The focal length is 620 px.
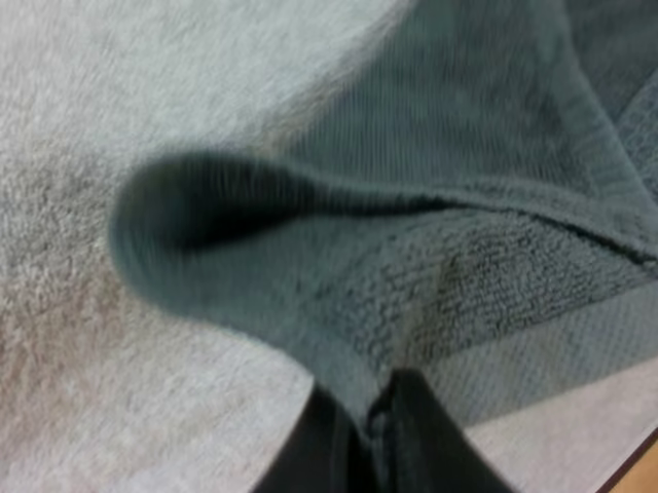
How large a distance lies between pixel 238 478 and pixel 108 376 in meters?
0.071

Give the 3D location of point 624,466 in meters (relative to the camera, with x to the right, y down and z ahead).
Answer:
(0.170, 0.126, 0.380)

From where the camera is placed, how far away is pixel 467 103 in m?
0.311

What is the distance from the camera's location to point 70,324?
0.789 ft

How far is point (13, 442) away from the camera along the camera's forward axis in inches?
9.08

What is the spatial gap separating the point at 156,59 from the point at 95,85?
27mm

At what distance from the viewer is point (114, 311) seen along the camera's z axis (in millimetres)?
248

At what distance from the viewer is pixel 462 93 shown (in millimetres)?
309

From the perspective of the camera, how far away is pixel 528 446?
1.127 feet

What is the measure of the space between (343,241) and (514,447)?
6.24 inches

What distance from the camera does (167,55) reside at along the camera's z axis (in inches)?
10.23

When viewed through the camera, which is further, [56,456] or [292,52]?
[292,52]

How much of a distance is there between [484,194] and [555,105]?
0.223 feet

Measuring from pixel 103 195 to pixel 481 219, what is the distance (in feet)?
0.566

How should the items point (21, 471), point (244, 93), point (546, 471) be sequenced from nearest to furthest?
1. point (21, 471)
2. point (244, 93)
3. point (546, 471)

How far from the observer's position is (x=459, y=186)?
1.007ft

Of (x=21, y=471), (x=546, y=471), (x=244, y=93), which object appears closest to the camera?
(x=21, y=471)

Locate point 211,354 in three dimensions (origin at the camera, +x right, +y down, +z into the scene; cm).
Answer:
(-5.5, 4.1, 26.5)

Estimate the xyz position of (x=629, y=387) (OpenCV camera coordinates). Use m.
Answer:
(0.175, 0.079, 0.385)

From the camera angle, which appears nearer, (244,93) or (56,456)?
(56,456)

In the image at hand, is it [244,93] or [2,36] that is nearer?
[2,36]

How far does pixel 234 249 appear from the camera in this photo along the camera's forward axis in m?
0.255
